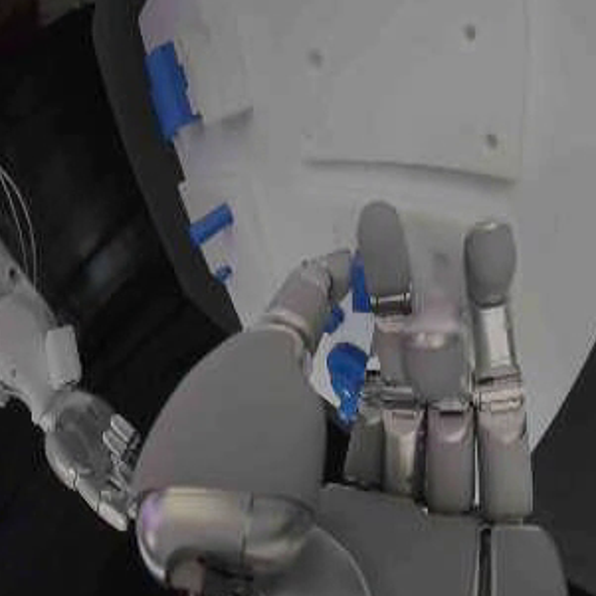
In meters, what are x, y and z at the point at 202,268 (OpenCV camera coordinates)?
(-0.159, -0.041, 0.442)

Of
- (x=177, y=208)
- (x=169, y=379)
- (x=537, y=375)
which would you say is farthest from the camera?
(x=169, y=379)

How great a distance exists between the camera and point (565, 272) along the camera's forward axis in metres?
0.072

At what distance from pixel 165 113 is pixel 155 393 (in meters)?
1.083

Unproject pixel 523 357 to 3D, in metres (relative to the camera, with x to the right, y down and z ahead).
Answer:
(0.109, 0.021, 0.099)

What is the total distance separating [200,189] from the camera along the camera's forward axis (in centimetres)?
25.2

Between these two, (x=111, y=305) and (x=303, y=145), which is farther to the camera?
(x=111, y=305)

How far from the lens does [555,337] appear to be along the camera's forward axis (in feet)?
0.272

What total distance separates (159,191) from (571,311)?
52.9 centimetres

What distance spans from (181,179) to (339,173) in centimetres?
26.7

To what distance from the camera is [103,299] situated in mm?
1083

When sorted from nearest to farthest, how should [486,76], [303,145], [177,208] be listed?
[486,76] → [303,145] → [177,208]

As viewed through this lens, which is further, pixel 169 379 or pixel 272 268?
pixel 169 379

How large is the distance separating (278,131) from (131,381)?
52.66 inches

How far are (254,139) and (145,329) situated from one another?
4.426 feet

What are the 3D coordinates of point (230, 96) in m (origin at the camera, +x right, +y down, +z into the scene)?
(-0.044, -0.101, 0.152)

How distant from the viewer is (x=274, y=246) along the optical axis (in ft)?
0.730

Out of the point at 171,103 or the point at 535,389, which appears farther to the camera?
the point at 171,103

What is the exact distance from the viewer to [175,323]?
1389mm

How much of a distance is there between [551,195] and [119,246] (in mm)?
1325

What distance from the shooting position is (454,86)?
2.91 inches

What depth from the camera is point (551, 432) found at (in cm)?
10.1

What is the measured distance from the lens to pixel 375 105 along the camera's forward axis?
0.328 feet
